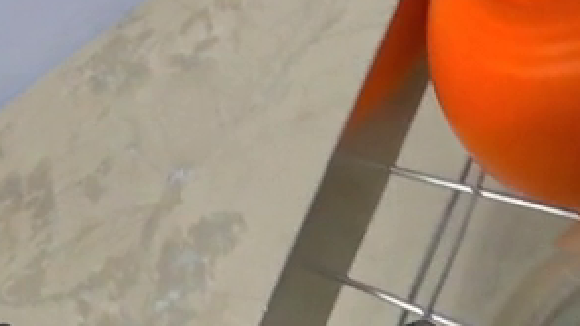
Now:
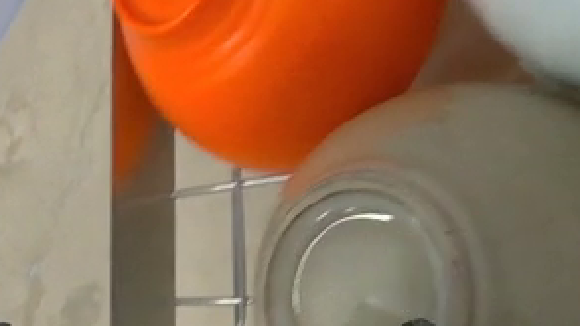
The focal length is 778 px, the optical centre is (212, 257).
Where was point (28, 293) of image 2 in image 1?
[163, 195]
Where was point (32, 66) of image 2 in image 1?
out of view
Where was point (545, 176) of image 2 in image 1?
out of view
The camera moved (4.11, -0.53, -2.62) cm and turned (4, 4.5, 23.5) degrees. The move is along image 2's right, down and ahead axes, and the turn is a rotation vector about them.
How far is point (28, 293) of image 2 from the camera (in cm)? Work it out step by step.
Same point in image 1: (163, 195)
Lens distortion: small
Corrected for the turn = (163, 195) rotated by (-4, -4.5, -23.5) degrees = (93, 285)
Parallax in x = 93 - 28 = 65 px
Pixels from centre = 93 - 212 = -119 px
Depth = (focal length · move right - pixels from centre · move ahead) / parallax = (778 · 4.11 - (-119) · (-2.62)) / 65 = (3197.58 - 311.78) / 65 = 2885.8 / 65 = 44.4 cm
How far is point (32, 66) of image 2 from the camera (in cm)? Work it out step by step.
Same point in image 1: out of view, so can't triangulate
Depth ≈ 45.0 cm
